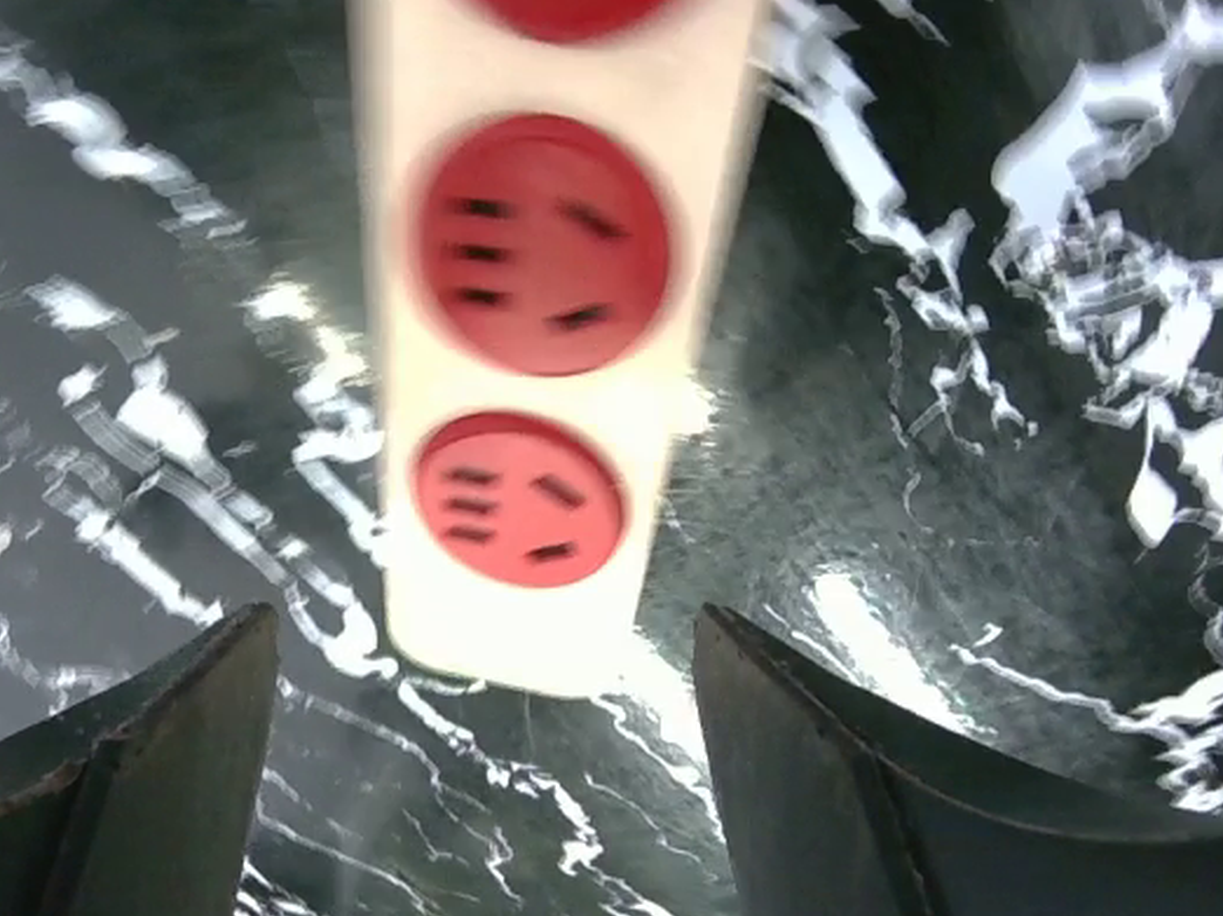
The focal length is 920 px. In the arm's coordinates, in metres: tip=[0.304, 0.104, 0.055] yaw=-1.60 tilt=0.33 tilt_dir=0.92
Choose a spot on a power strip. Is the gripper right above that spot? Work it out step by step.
Power strip: at (561, 106)
Spot straight below the gripper: (506, 569)
Gap right in the image ≈ 0.007 m
Gap up in the image ≈ 0.078 m
Image right, in the arm's axes = (cos(yaw), sin(yaw)) = (cos(-1.60), sin(-1.60)) = (-0.029, -1.000)
Image up, in the arm's axes = (-sin(yaw), cos(yaw)) = (1.000, -0.029)
Move = gap right * image right + gap up * image up = 0.007 * (-0.029, -1.000) + 0.078 * (1.000, -0.029) = (0.078, -0.009) m
Goal = tip + move = (0.304, 0.104) + (0.078, -0.009) = (0.382, 0.095) m
Distance to move = sqrt(0.078^2 + (-0.009)^2) = 0.079 m
Lined up (within 0.02 m)? 0.079 >= 0.02, so no
